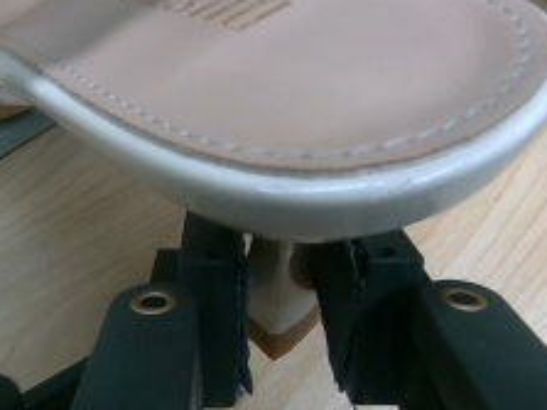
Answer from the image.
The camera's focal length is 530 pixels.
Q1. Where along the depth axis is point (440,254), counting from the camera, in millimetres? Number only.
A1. 157

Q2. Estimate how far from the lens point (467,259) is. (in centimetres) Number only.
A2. 15.8

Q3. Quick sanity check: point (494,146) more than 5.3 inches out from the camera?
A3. No.

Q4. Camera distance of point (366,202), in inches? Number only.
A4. 2.7

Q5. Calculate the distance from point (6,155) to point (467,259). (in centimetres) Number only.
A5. 13.8

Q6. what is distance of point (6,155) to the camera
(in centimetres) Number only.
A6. 15.1

